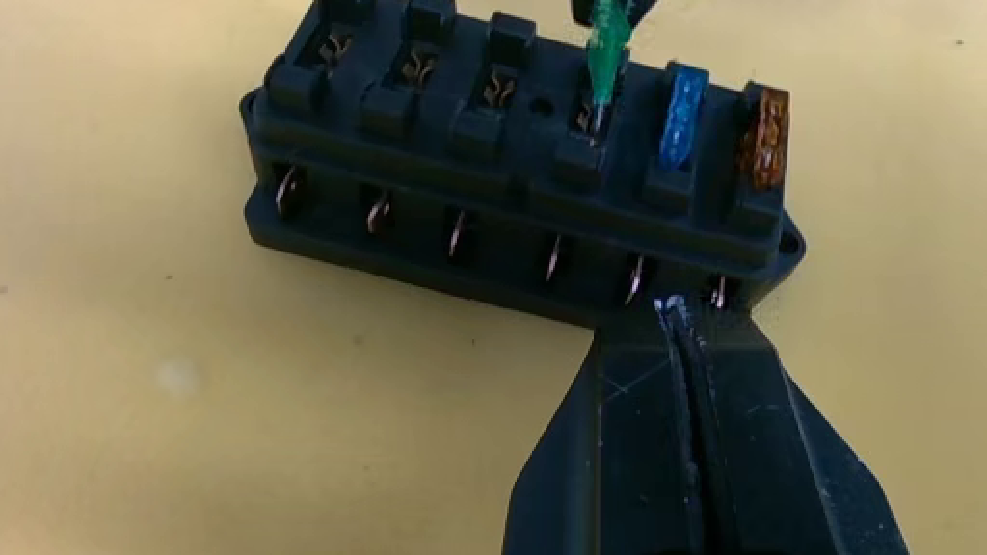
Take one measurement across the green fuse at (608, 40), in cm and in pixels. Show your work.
Physical span ≈ 1.8 cm
Opposite edges: (595, 108), (616, 0)
Apparent span = sqrt((616 - 595)^2 + (108 - 0)^2) = 110 px
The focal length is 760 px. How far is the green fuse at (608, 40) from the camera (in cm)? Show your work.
Distance from the camera = focal length * physical span / apparent span = 760 * 1.8 / 110 = 12.4 cm
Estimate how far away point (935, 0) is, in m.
0.210
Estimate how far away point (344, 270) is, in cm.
14.0
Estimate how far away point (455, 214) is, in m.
0.133
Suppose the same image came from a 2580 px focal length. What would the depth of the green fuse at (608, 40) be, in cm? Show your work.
Distance from the camera = focal length * physical span / apparent span = 2580 * 1.8 / 110 = 42.2 cm
